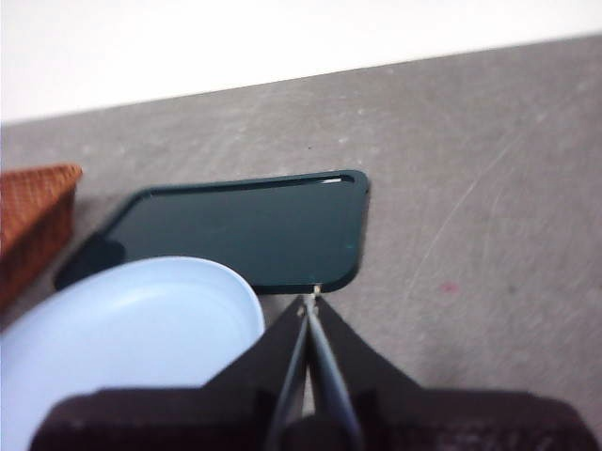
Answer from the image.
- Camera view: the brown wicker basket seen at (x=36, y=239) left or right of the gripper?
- Left.
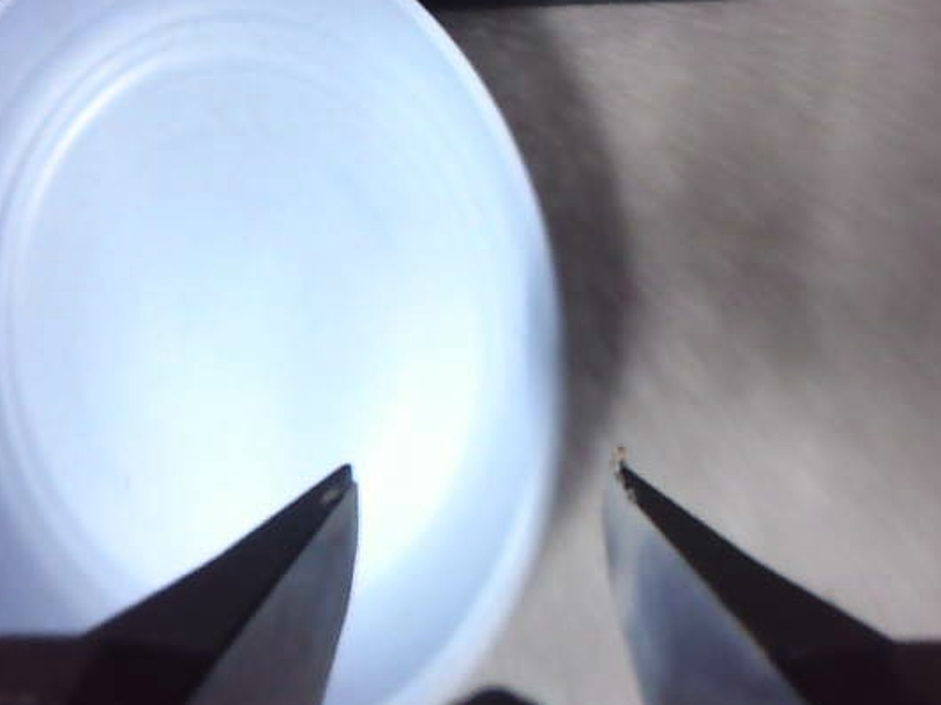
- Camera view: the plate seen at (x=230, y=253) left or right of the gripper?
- Left.
